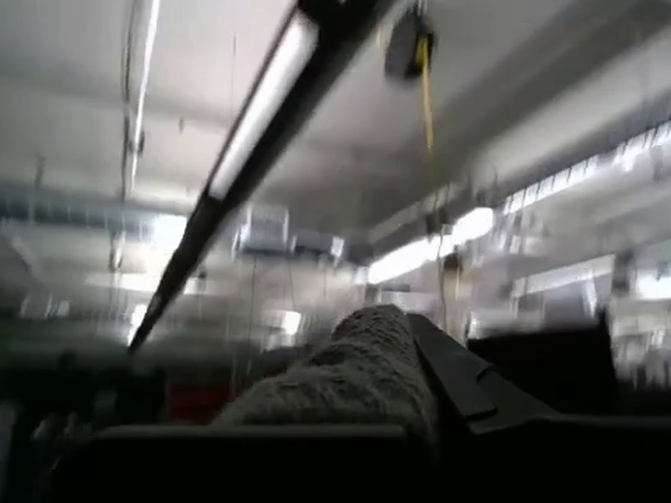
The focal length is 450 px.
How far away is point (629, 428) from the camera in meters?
0.04

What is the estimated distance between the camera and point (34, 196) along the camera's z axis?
351.8 centimetres

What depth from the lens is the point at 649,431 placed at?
3.5 cm

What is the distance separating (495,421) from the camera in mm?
57

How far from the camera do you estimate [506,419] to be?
57mm

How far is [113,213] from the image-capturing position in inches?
142.12

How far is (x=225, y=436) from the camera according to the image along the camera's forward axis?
0.04m
